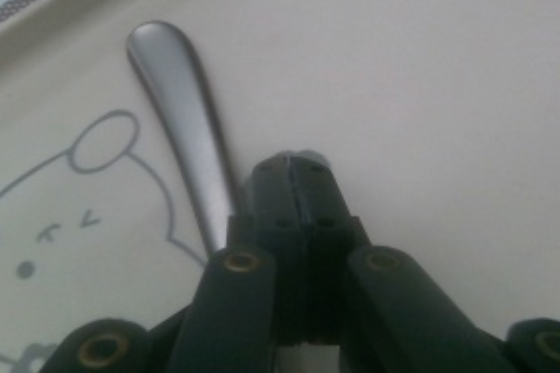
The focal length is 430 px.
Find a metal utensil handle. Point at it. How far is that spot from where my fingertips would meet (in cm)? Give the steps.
Where the fingertips would meet: pixel (285, 191), depth ≈ 11.2 cm
Metal utensil handle: pixel (183, 108), depth ≈ 11.8 cm
Ahead = object depth − fingertip depth = 11.8 − 11.2 = 0.6 cm
Right of the fingertips ≈ -2.7 cm
Down from the fingertips ≈ -2.2 cm
Straight-line distance = √(ahead² + right² + down²) = √(0.6² + (-2.7)² + (-2.2)²) = 3.5 cm
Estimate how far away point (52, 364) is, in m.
0.053
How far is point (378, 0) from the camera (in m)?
0.131
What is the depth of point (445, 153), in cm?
11.6
